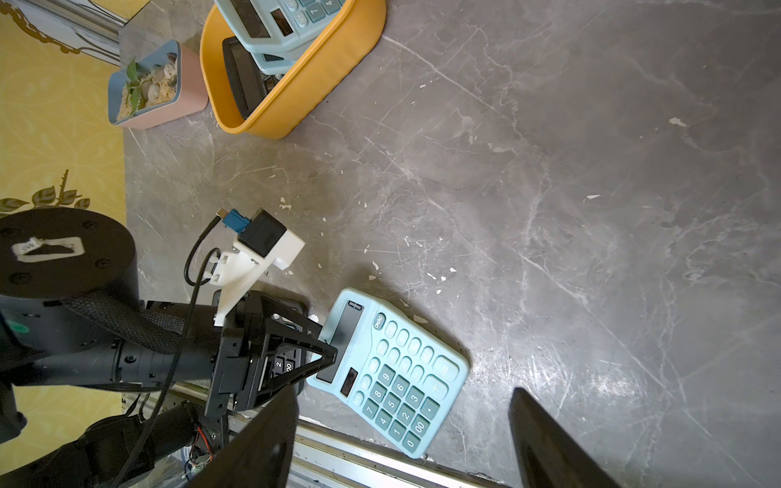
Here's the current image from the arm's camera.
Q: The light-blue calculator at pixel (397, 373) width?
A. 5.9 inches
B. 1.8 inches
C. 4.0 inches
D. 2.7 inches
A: A
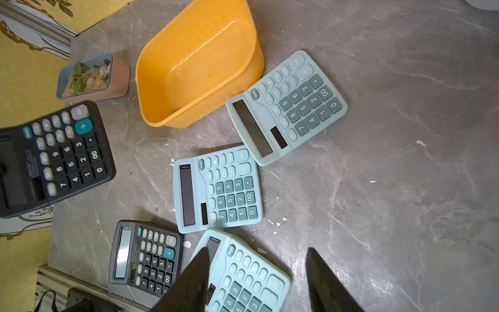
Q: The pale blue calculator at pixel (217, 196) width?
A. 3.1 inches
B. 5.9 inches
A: B
